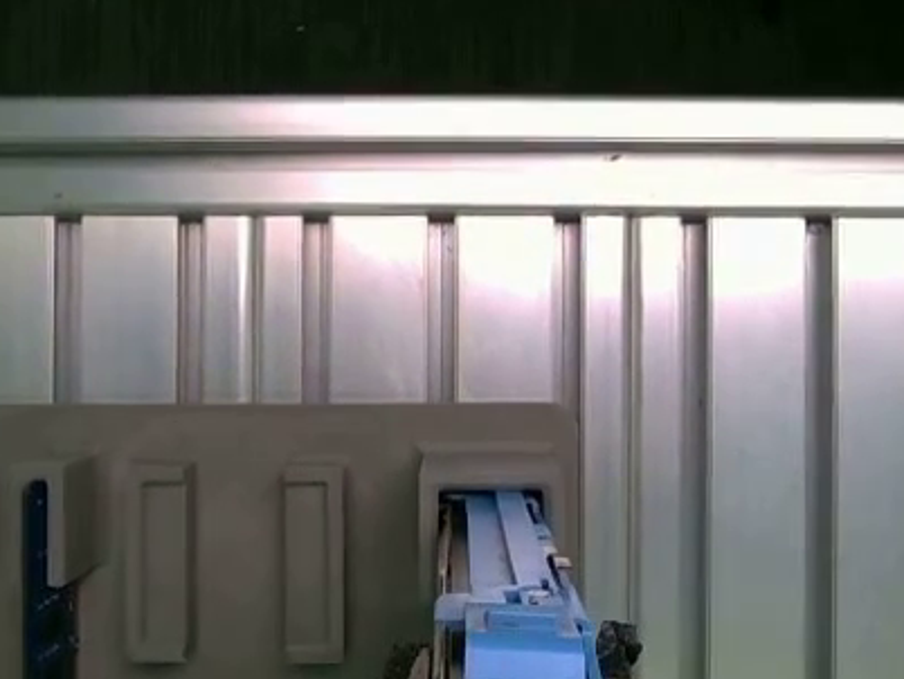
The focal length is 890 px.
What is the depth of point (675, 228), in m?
0.281
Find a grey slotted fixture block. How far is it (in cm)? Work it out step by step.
Location: (313, 520)
Opposite edges: (313, 462), (313, 662)
Apparent size = 662 − 462 = 200 px
Actual size ≈ 5.9 cm
Distance = focal length × actual size ÷ apparent size = 890 × 5.9 ÷ 200 = 26.3 cm
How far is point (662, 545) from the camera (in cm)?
27.9
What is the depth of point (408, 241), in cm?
28.0
